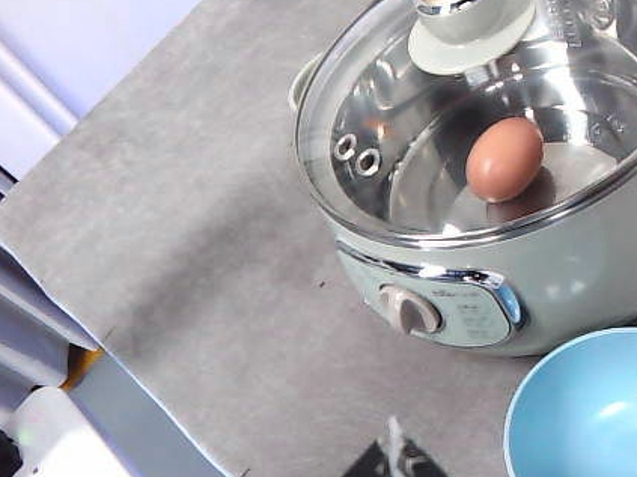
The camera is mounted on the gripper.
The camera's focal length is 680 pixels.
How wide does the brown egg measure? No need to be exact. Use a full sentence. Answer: To fit around the brown egg, the fingers should spread 43 mm.
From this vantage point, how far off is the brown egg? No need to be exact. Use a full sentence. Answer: The distance from the camera to the brown egg comes out to 416 mm.
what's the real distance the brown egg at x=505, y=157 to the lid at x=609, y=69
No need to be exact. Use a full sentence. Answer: The actual distance between the brown egg at x=505, y=157 and the lid at x=609, y=69 is close to 97 mm.
